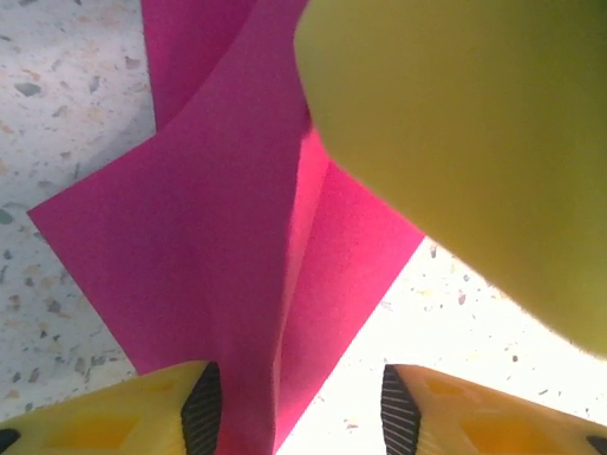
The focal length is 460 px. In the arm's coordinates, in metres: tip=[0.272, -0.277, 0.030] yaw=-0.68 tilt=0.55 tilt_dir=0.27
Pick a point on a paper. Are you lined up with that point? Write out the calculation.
Paper: pixel (220, 245)
Going straight down, the gripper lands at: (274, 353)
Offset right in the picture ≈ -0.016 m
Offset up in the picture ≈ 0.028 m
Picture right, in the arm's axes = (cos(yaw), sin(yaw)) = (cos(-0.68), sin(-0.68)) = (0.778, -0.629)
Picture up, in the arm's axes = (-sin(yaw), cos(yaw)) = (0.629, 0.778)
Move = offset right × picture right + offset up × picture up = -0.016 × (0.778, -0.629) + 0.028 × (0.629, 0.778) = (0.005, 0.032) m
Target = tip + move = (0.272, -0.277) + (0.005, 0.032) = (0.277, -0.245) m
Distance to move = √(0.005² + 0.032²) = 0.032 m
Lined up (within 0.02 m)? 0.032 ≥ 0.02, so no
